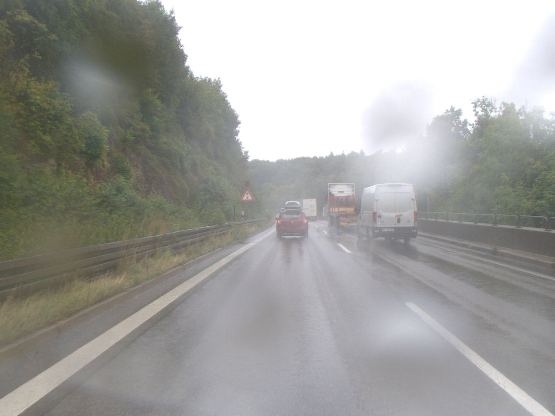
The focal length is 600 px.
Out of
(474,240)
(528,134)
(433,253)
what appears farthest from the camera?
(433,253)

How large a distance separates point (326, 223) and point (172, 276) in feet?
98.4

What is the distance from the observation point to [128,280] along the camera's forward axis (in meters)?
10.6

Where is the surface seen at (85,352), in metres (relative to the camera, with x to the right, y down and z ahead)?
(-2.02, 1.45, 6.44)

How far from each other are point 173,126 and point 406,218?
29.6 m

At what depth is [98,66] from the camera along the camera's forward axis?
38.7 m

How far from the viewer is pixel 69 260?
9.65 metres

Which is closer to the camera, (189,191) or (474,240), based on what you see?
(474,240)

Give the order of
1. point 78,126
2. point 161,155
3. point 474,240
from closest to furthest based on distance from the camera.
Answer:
point 474,240 < point 78,126 < point 161,155

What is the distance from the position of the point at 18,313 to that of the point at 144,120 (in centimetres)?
3934

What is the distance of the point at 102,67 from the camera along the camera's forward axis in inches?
1558

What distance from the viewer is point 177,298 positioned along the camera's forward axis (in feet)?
33.9

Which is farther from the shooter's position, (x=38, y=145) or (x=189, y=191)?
(x=189, y=191)

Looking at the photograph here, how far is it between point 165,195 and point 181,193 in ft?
7.97

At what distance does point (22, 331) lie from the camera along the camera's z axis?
6526 millimetres

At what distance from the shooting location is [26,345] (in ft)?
20.9

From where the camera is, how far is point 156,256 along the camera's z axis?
15.1 m

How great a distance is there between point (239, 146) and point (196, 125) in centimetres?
1513

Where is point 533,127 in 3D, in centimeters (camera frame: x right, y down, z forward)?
(1338, -399, 3108)

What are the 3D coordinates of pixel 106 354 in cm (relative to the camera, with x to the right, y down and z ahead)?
(-180, 147, 643)

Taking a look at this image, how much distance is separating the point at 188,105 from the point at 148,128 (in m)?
17.6

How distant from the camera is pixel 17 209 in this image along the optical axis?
15370 mm

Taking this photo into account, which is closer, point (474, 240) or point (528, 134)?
point (474, 240)
